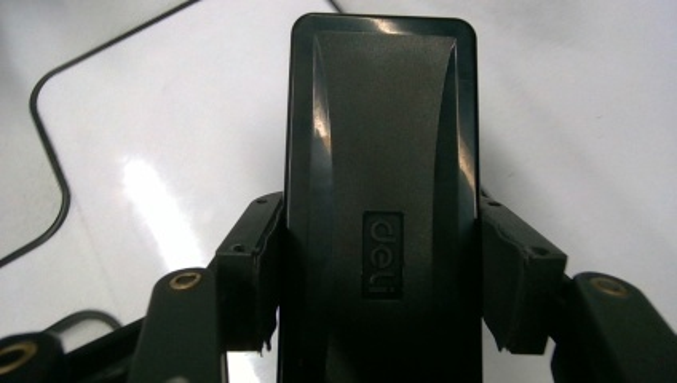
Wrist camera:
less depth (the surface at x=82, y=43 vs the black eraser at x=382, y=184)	The black eraser at x=382, y=184
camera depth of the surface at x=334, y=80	7.9 cm
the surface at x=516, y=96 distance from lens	16.7 cm
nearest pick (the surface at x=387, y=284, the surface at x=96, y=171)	The surface at x=387, y=284
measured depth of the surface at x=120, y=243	15.4 cm
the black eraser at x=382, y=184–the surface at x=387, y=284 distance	2.1 cm
